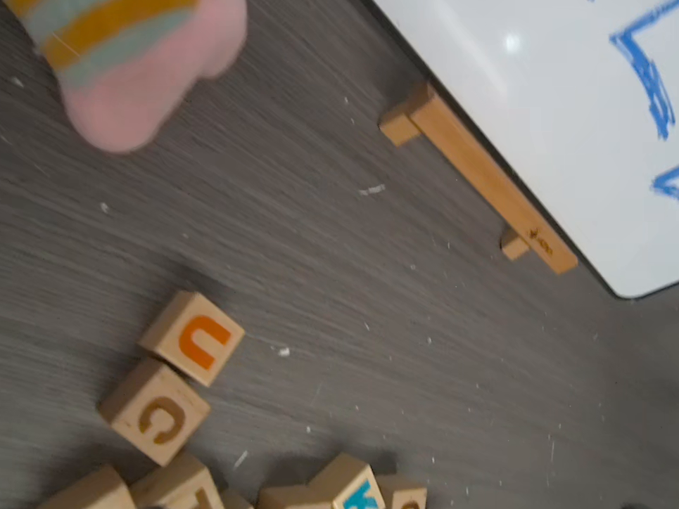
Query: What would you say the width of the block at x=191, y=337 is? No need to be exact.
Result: My estimate is 36 mm.
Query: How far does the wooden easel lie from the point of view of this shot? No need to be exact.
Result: Somewhere near 291 mm.
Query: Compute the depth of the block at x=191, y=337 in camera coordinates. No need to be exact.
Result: Estimated at 213 mm.
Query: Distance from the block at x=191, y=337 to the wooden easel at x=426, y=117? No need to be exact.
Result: roughly 180 mm
